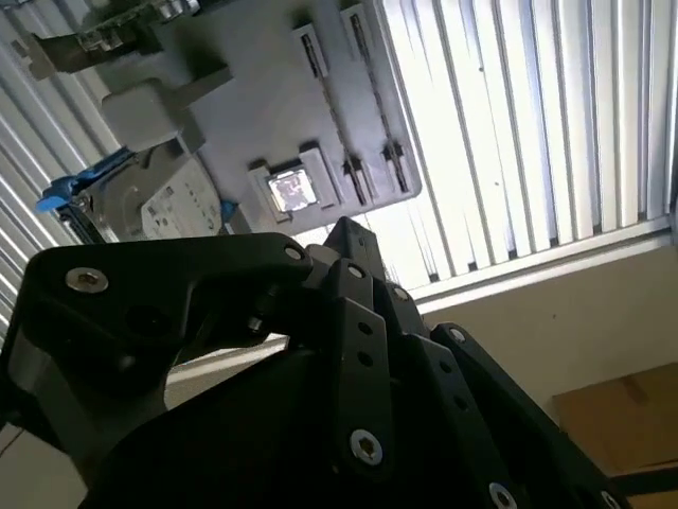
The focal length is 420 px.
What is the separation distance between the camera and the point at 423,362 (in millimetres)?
90

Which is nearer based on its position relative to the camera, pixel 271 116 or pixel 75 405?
pixel 75 405

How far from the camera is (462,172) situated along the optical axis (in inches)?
14.46

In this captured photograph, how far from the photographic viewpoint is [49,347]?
2.63 inches

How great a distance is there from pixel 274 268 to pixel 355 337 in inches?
1.10

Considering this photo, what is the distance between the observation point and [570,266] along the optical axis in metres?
0.41

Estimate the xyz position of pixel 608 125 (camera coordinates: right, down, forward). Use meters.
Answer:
(0.224, -0.106, 0.344)

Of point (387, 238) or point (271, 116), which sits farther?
point (387, 238)

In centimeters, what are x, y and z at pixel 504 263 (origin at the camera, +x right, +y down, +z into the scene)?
(16.5, 1.0, 41.4)

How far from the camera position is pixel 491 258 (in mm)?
414

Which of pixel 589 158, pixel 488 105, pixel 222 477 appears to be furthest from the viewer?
pixel 589 158

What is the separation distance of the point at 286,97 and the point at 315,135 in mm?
37

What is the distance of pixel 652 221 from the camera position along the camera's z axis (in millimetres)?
389

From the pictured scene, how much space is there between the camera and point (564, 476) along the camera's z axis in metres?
0.08

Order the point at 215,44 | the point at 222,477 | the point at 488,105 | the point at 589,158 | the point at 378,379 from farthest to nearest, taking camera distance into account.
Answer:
the point at 589,158 → the point at 488,105 → the point at 215,44 → the point at 378,379 → the point at 222,477

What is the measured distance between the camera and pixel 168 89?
211 millimetres

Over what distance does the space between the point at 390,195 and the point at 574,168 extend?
0.534 feet

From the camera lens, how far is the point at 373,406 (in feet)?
0.23

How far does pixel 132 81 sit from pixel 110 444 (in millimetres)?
334

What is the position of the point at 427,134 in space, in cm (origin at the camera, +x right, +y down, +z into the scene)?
(7.5, -10.0, 35.0)

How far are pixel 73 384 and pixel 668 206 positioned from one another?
1.547ft

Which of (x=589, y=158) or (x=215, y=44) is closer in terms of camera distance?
(x=215, y=44)
